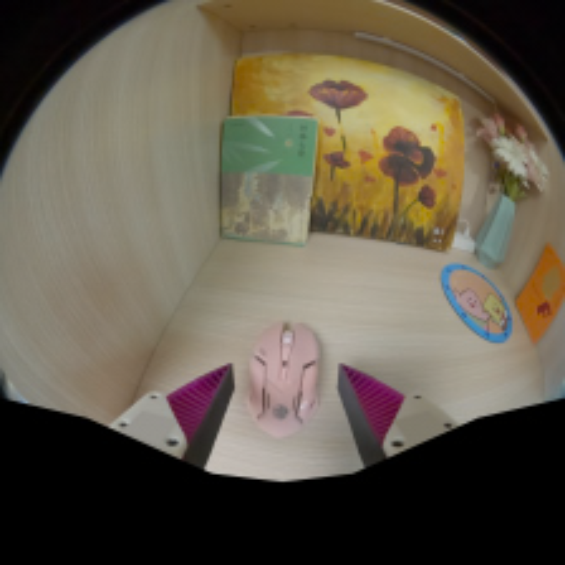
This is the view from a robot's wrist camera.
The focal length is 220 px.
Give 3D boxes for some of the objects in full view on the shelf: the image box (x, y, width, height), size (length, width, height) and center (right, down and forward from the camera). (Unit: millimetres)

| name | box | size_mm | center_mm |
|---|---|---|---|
| pink computer mouse | [247, 323, 73, 113] | [117, 63, 40] | [1, 91, 199] |

